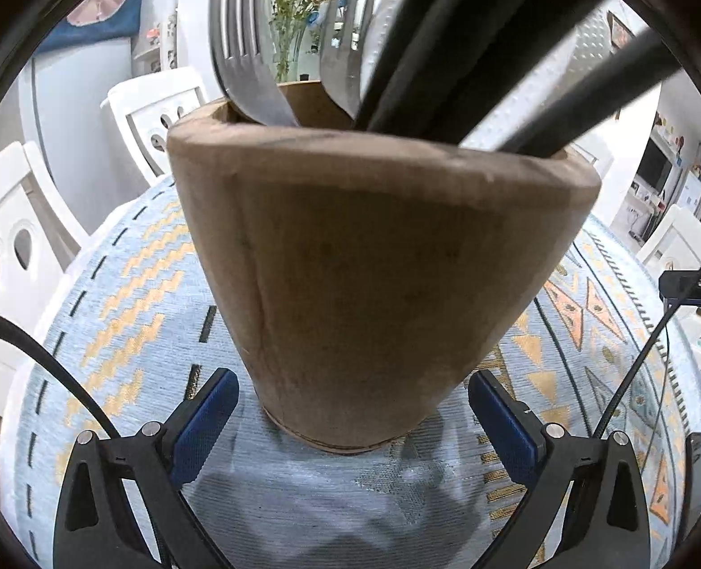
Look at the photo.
Measured from the camera, is pixel (275,475) farther than pixel (582,325)?
Nope.
Let me know the depth of pixel (234,382).
The depth is 97 mm.
How far away from the viewer does pixel (218,454) sit?
About 89 mm.
